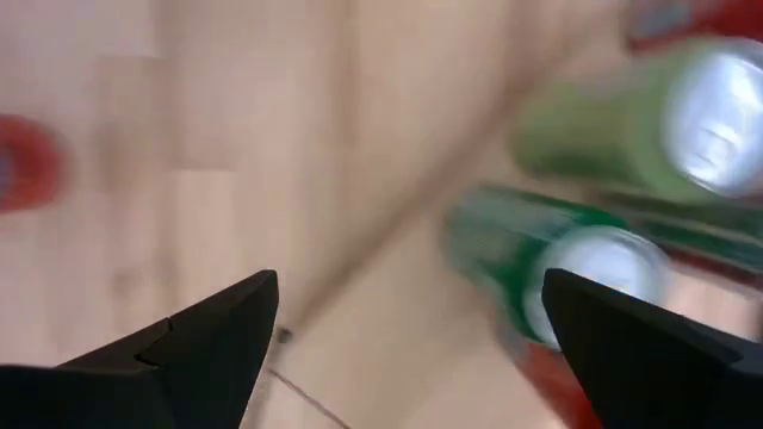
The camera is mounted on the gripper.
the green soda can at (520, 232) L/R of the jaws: right
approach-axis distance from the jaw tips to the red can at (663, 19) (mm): 151
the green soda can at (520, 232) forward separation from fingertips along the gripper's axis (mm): 62
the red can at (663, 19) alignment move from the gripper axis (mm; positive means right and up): [153, 85]
